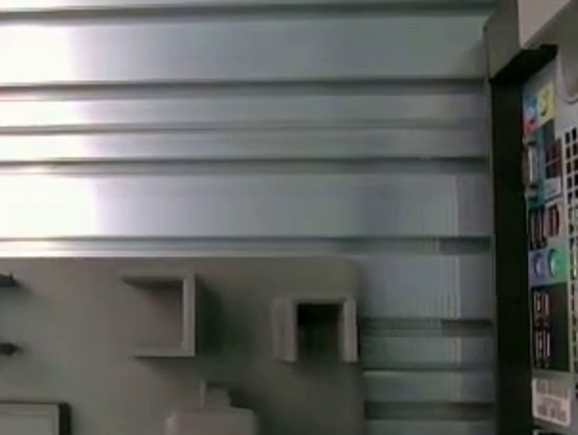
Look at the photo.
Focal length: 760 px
> I'd like the distance from the camera to pixel (222, 259). Report lengths in inches. Roughly is fine.
14 in
> i need the depth for pixel (167, 133)
Report lengths in inches. Roughly is fine.
15 in
> Range to pixel (127, 20)? Report lengths in inches. Roughly is fine.
15 in
> Give the depth of pixel (242, 328) relative to the camera. Report lengths in inches. Roughly is fine.
14 in
